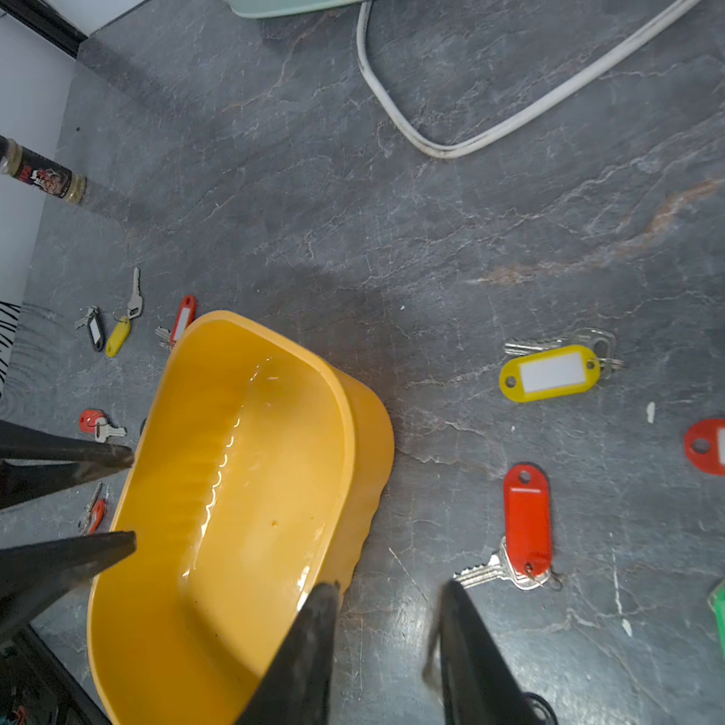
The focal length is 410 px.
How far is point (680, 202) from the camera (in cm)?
19.2
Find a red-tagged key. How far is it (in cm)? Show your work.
Location: (525, 484)
Endpoints: (505, 521), (549, 519)
Span in the image = sqrt((549 - 505)^2 + (521 - 519)^2) = 44 px
Real span: about 2.1 cm
Distance = focal length * real span / span in the image = 410 * 2.1 / 44 = 19.6 cm
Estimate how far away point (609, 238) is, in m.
0.21
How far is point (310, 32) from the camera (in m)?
0.34
